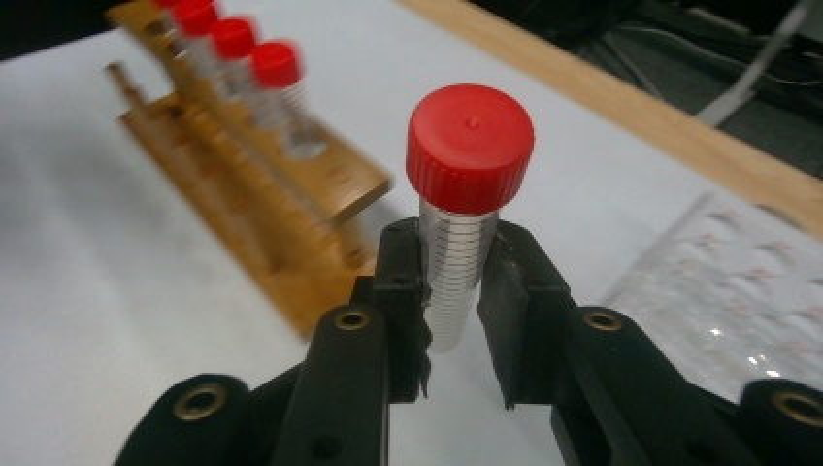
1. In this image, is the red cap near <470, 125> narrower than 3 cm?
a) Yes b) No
a)
